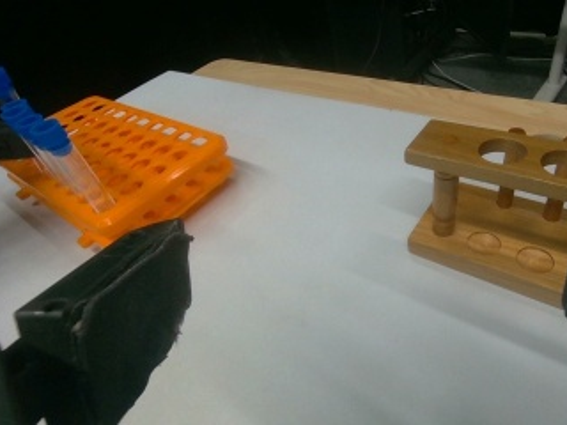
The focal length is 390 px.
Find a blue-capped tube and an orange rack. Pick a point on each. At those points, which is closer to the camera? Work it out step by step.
Blue-capped tube: pixel (50, 139), depth: about 23.1 cm
Orange rack: pixel (158, 160), depth: about 31.7 cm
Comparison: 23.1 < 31.7
Answer: blue-capped tube
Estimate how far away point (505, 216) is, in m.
0.252
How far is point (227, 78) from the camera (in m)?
0.596
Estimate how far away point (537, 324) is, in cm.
21.1
